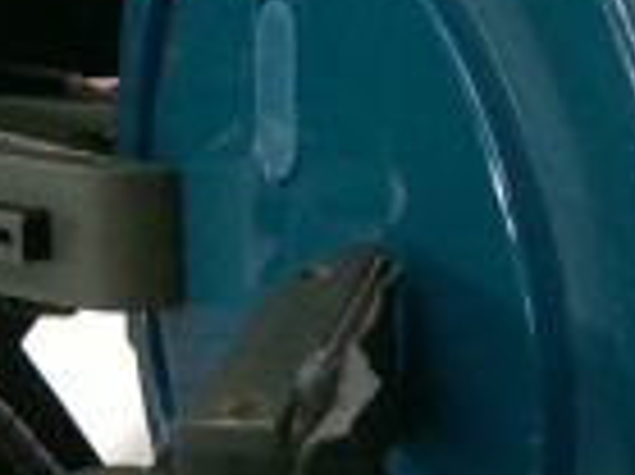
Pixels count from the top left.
In three-dimensional space, how far apart are the spot at pixel (573, 11) and the spot at pixel (75, 102) (inches)? Return JSON. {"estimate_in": 7.3}
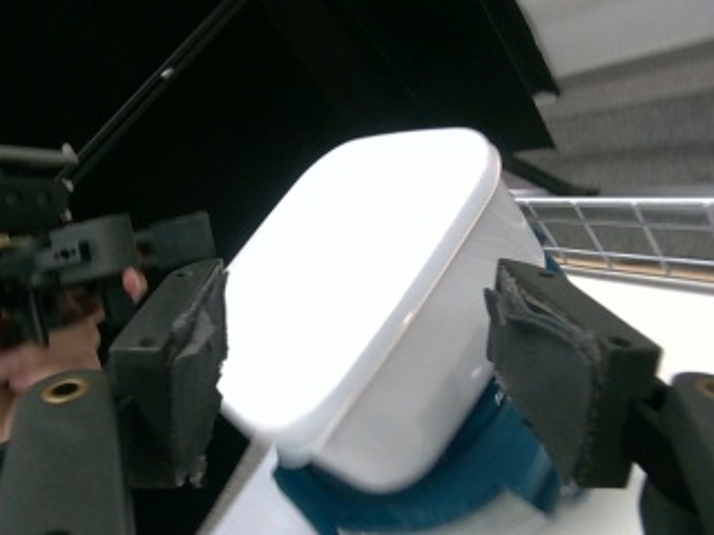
In three-dimensional space, how far apart are the spot at pixel (393, 121) and the spot at pixel (201, 32) (inches)? Return JSON. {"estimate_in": 24.7}
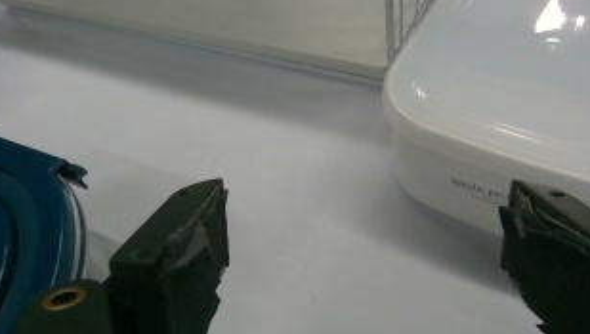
In three-dimensional space, how far apart are the spot at pixel (6, 71) and the spot at pixel (98, 71) (inches)? Return JSON. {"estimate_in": 3.4}
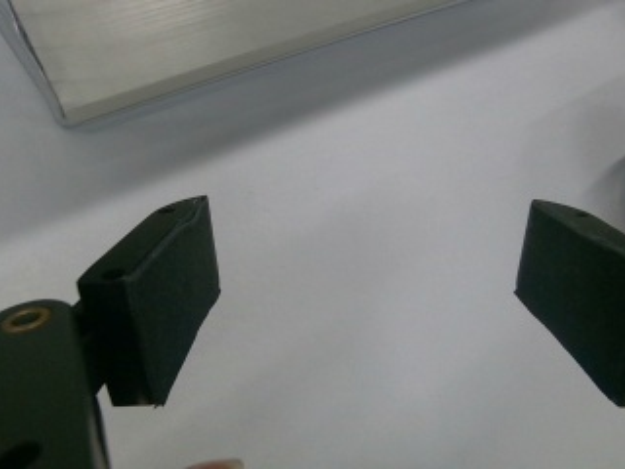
In three-dimensional space, how far apart are the spot at pixel (102, 249) and the spot at pixel (125, 348) (inches)? Return JSON. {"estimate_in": 5.1}
